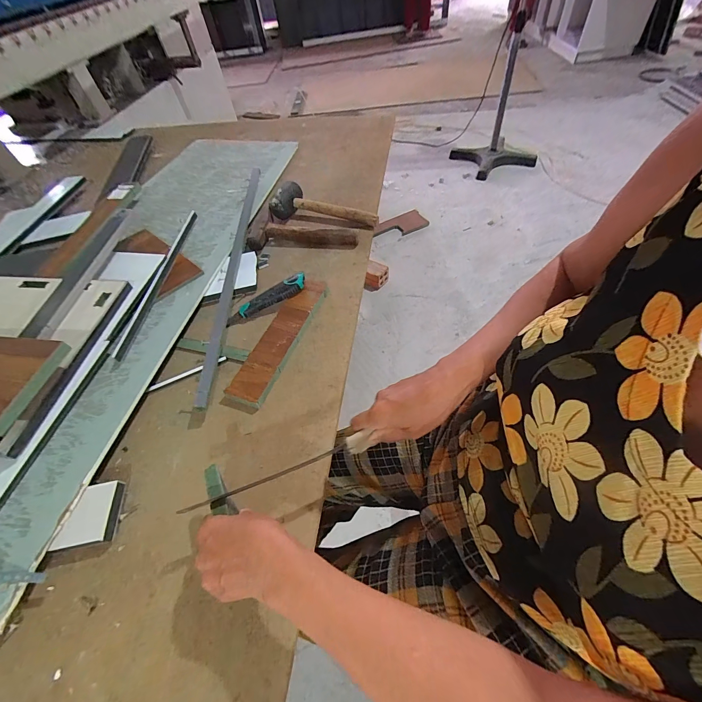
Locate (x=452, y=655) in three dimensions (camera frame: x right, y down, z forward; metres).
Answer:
(0.069, 0.206, 0.222)

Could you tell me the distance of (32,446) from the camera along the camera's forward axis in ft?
1.377

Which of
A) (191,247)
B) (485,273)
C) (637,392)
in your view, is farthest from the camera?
(485,273)

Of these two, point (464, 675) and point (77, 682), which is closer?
point (464, 675)

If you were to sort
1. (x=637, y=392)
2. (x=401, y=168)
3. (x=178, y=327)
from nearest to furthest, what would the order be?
(x=637, y=392), (x=178, y=327), (x=401, y=168)

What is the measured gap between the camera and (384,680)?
8.60 inches

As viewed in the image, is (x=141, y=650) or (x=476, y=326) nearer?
(x=141, y=650)

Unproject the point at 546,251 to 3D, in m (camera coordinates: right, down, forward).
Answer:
(0.818, -0.416, 1.368)

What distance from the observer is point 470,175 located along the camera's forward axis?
1739 mm

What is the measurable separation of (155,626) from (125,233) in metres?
0.718

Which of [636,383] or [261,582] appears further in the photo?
[261,582]

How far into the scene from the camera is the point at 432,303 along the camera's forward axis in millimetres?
1315

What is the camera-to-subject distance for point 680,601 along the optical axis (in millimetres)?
151

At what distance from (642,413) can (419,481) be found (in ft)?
0.996

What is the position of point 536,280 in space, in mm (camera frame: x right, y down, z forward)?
(215, -82, 379)

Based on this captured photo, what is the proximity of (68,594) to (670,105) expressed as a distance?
292.3cm

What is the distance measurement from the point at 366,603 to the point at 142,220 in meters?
0.866

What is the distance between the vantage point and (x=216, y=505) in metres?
0.351

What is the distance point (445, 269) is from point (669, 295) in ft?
4.266

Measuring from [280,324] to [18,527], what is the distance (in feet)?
1.336

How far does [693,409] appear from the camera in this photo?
0.167 metres

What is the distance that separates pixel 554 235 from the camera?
1.403 meters

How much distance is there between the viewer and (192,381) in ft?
1.721
